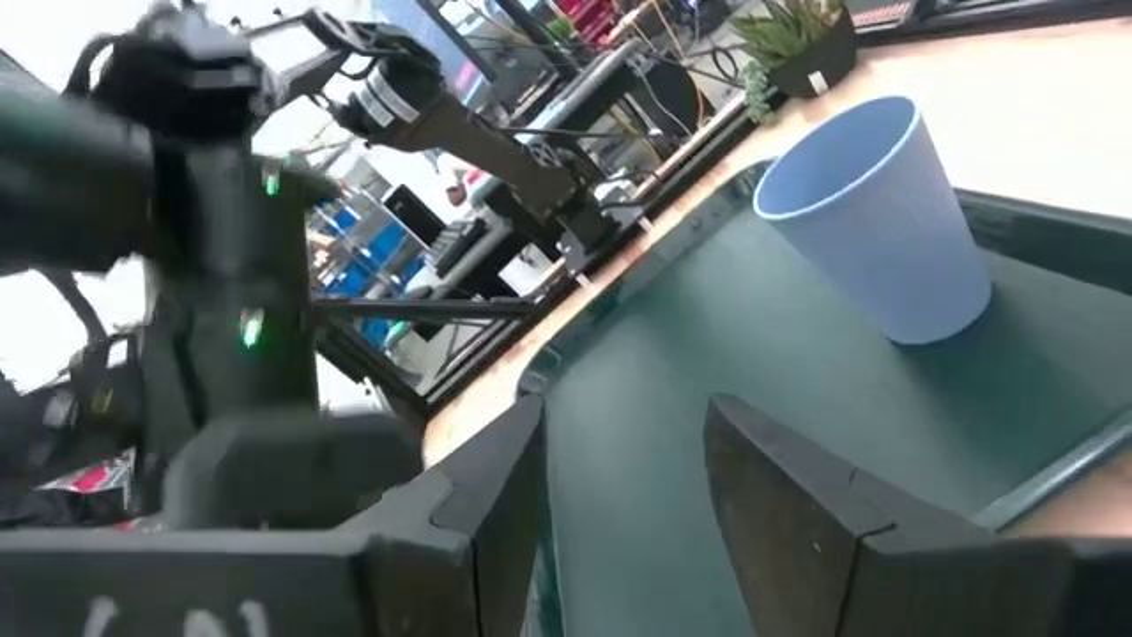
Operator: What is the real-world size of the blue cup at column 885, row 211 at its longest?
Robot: 12.7 cm
